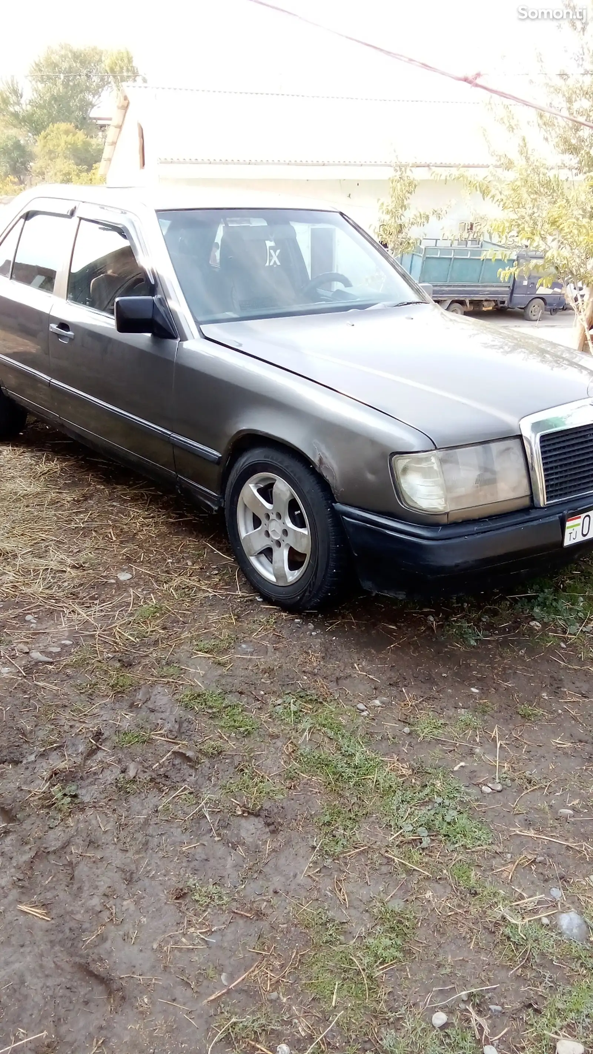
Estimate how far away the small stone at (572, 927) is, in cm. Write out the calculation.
Edges: (557, 927), (587, 927)
Actual span ≈ 7.8 cm
Apparent span = 587 − 557 = 30 px
Focal length ≈ 760 px
Depth = focal length × actual span ÷ apparent span = 760 × 7.8 ÷ 30 = 197.6 cm
